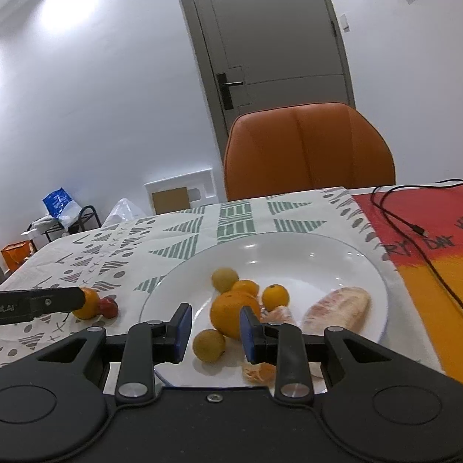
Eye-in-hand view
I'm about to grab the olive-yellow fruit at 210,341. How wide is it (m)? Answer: ~0.026 m.
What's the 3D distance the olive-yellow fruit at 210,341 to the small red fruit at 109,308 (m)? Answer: ~0.145 m.
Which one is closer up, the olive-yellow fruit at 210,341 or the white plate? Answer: The olive-yellow fruit.
